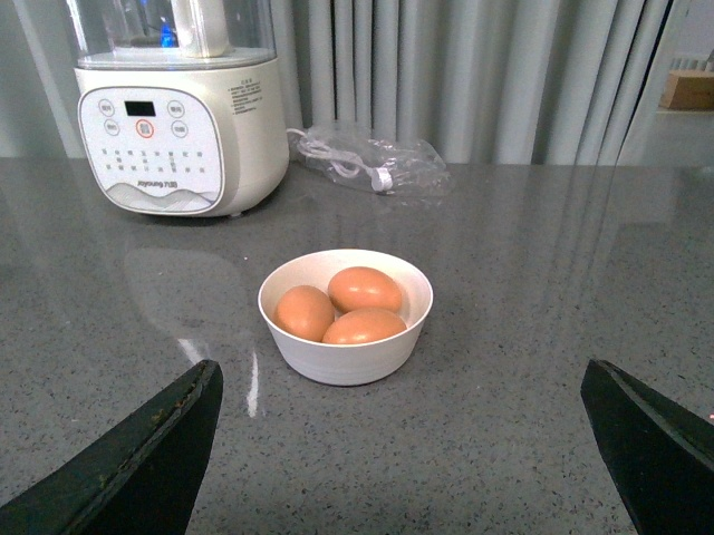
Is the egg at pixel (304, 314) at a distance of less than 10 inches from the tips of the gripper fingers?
Yes
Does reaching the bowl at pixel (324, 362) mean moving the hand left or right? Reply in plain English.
With the gripper as reference, the bowl at pixel (324, 362) sits to the left.
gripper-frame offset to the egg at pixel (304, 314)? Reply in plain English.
In the end effector's own frame, reaching the egg at pixel (304, 314) takes a move of 1.7 inches to the left, 4.0 inches down and 6.4 inches forward.
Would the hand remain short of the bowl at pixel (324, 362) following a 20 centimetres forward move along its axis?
No
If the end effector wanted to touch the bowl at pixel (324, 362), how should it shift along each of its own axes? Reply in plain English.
The TCP reaches the bowl at pixel (324, 362) after a tool-frame translation of 1.1 inches to the left, 4.5 inches down and 5.2 inches forward.
